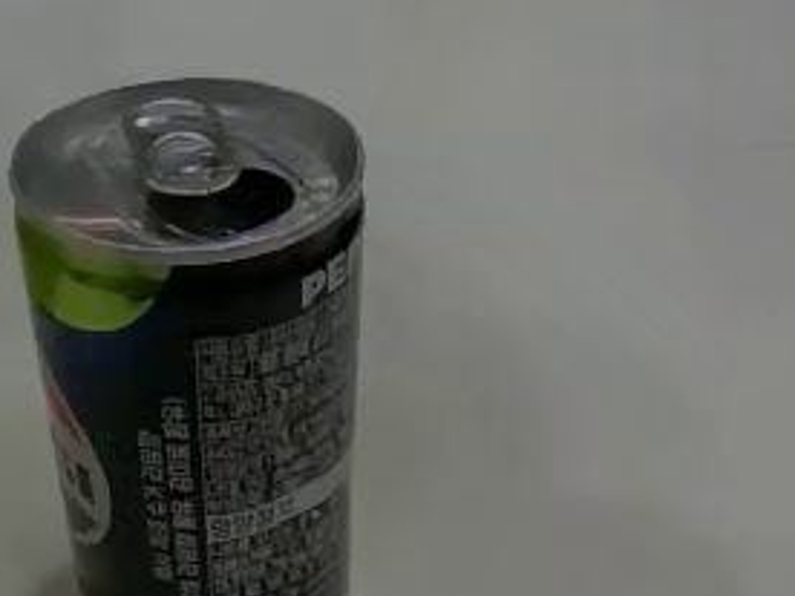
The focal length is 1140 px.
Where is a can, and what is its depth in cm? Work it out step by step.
Position in the image: (194, 398)
Endpoints: (44, 391), (355, 391)
Apparent span = 355 - 44 = 311 px
Actual span ~ 4.9 cm
Depth = focal length * actual span / apparent span = 1140 * 4.9 / 311 = 18.0 cm
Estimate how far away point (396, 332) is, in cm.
30.1
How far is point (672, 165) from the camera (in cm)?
37.4
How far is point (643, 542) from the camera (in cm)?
24.4
